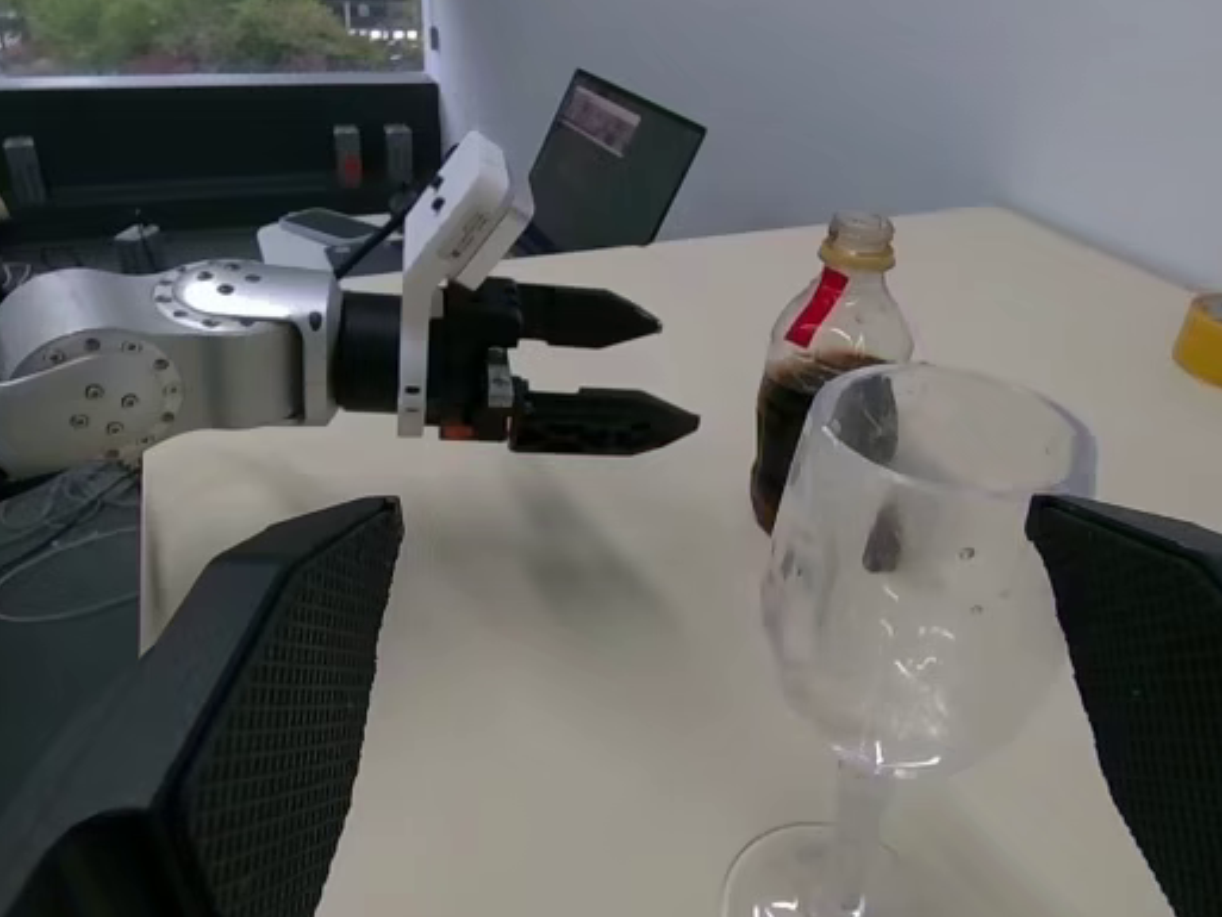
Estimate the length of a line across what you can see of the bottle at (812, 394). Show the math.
Actual size ≈ 13.1 cm
Edges: (753, 503), (893, 249)
Size in the image = √((893 − 753)² + (503 − 249)²) = 290 px
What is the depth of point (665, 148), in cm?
88.1
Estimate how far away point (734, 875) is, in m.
0.29
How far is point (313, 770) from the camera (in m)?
0.08
